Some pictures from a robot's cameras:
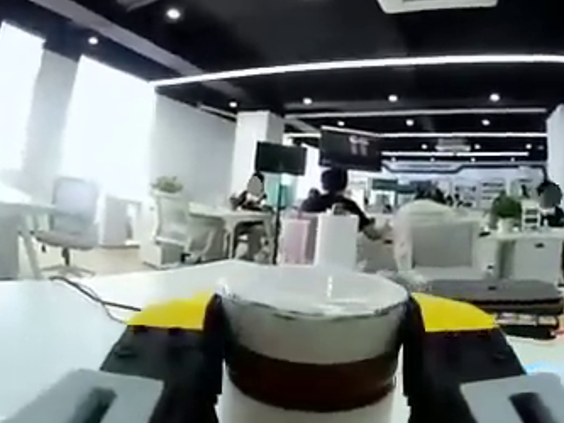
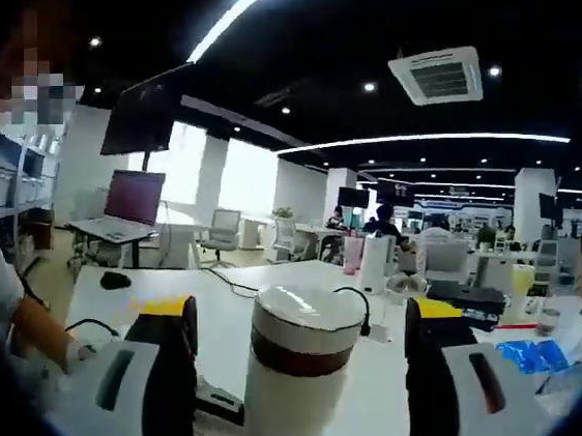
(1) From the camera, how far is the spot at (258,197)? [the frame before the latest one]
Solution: 434 cm.
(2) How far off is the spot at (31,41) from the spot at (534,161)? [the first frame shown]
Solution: 714 cm.
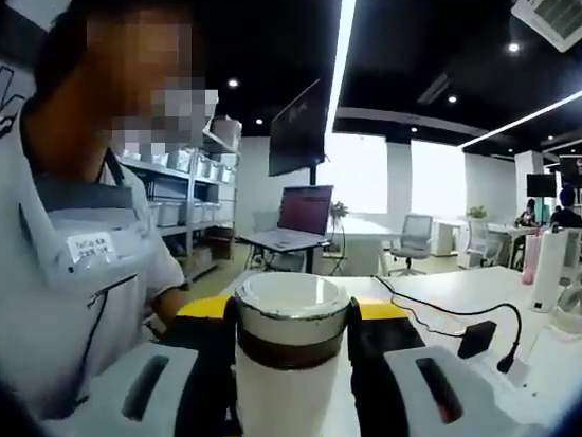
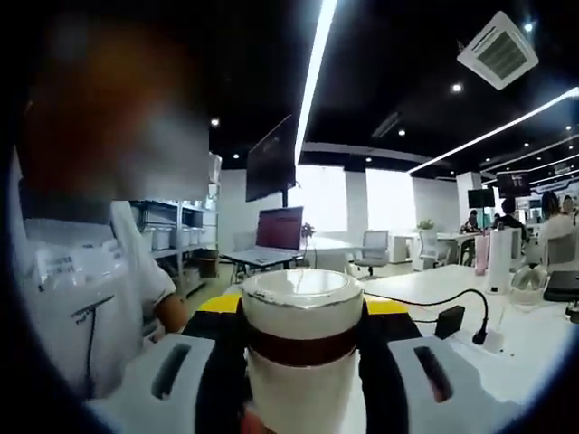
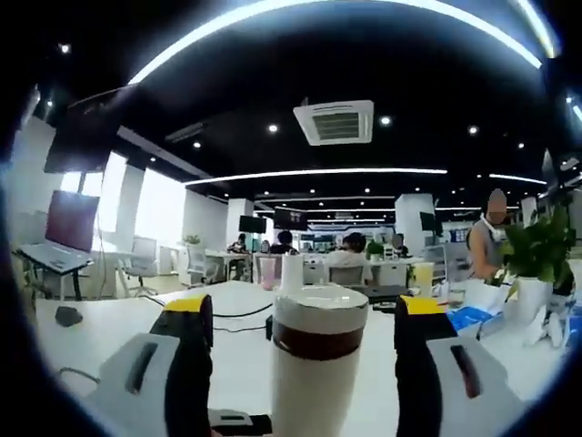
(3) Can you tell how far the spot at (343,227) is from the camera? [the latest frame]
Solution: 502 cm.
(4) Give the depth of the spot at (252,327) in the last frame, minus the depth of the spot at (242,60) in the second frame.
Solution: -195 cm.
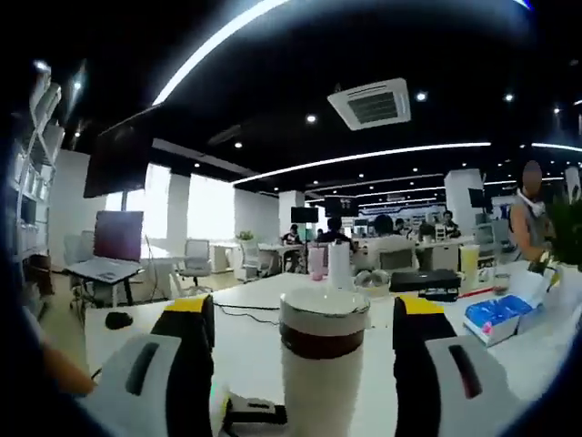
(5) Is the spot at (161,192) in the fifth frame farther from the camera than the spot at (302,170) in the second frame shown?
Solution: No.
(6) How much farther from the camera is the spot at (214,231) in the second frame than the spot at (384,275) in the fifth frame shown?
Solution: 70 cm.
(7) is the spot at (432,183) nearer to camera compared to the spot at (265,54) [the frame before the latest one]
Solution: No.
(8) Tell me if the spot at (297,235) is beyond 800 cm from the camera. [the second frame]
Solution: No.
